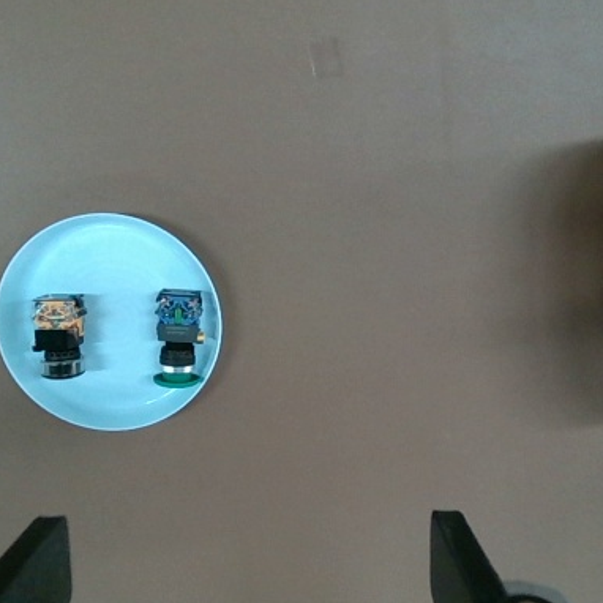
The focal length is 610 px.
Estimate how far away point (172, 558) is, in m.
0.567
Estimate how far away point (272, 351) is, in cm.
53.1
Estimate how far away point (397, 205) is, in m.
0.511
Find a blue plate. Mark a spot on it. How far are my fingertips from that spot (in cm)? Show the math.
Where the fingertips would meet: pixel (254, 525), depth ≈ 16.4 cm
Blue plate: pixel (117, 259), depth ≈ 50.8 cm
Forward = object depth - fingertip depth = 50.8 - 16.4 = 34.4 cm
Right of the fingertips ≈ -13.5 cm
Down from the fingertips ≈ -9.1 cm
Distance = √(forward² + right² + down²) = √(34.4² + (-13.5)² + (-9.1)²) = 38.1 cm
